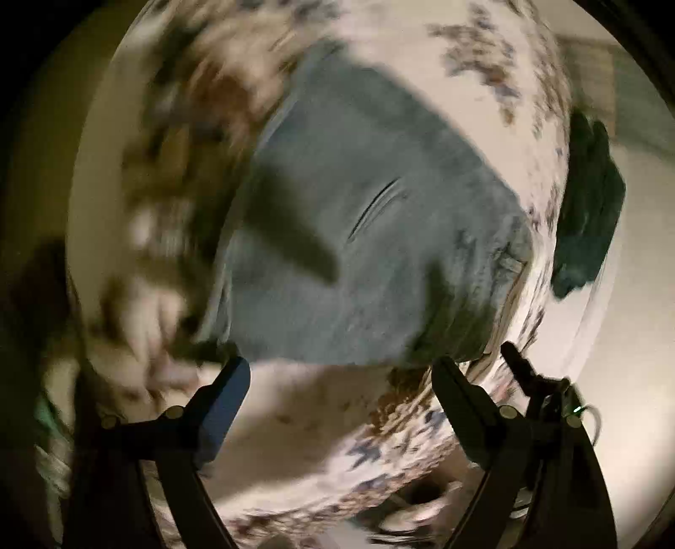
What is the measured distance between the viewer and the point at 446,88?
0.16 meters

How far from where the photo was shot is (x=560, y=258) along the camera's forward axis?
102.0 cm

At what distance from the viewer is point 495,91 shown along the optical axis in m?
0.20

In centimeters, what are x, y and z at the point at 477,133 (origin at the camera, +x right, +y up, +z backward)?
(14.0, 15.3, -19.9)

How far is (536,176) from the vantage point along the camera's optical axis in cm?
35.4

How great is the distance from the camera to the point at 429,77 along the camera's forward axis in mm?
147

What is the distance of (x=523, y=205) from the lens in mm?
332

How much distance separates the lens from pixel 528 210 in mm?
361

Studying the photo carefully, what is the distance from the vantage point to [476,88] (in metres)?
0.18

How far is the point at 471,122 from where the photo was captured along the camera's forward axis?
18.9 centimetres

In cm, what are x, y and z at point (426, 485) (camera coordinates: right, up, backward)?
(67.9, -153.0, -146.8)
